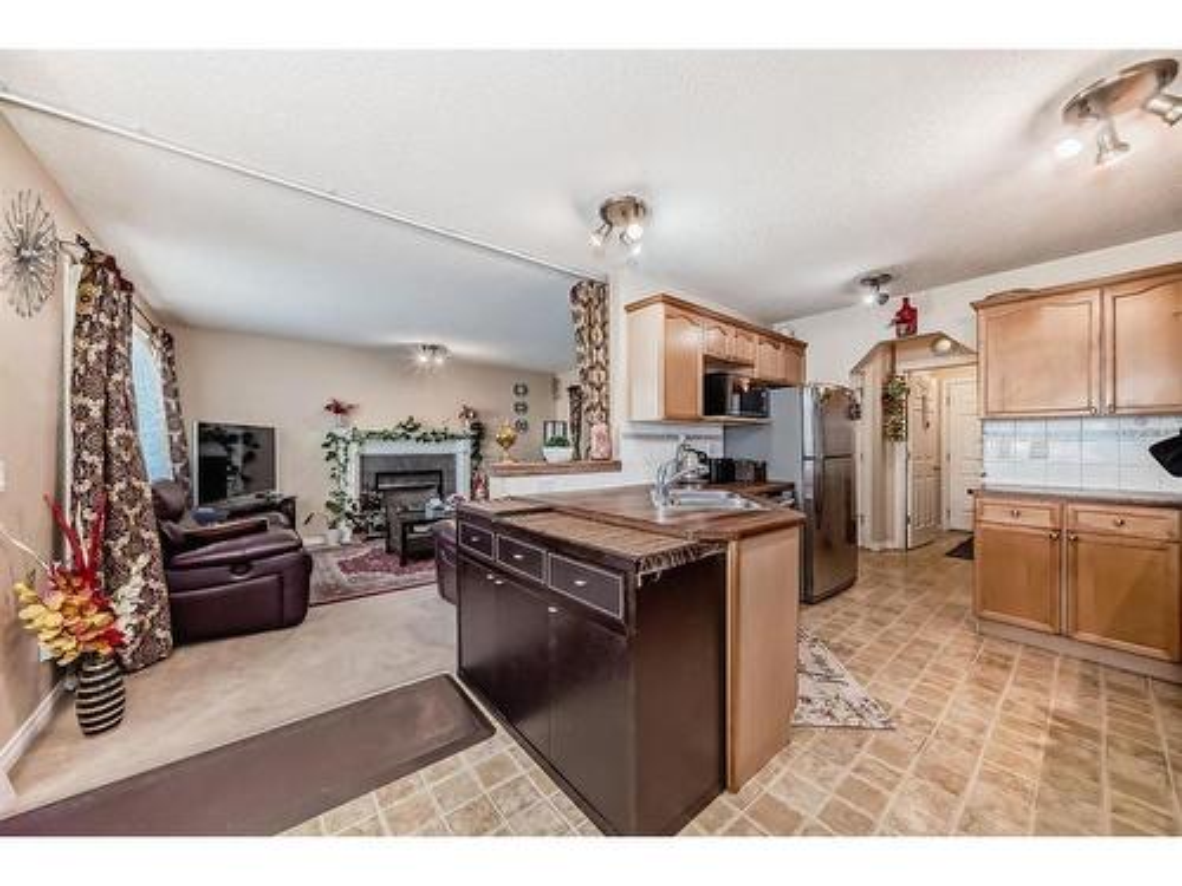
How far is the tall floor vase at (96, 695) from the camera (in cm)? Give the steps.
Endpoints: (92, 654), (98, 735)
Actual span ≈ 34.9 cm
Span in pixels = √((98 - 92)² + (735 - 654)²) = 81 px
Focal length ≈ 440 px
Distance from the camera = focal length × actual span / span in pixels = 440 × 34.9 / 81 = 189.6 cm
